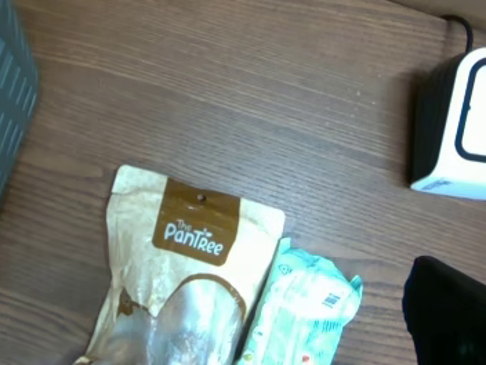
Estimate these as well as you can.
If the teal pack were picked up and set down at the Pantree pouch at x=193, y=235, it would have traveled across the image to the left.
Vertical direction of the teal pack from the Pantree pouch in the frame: down
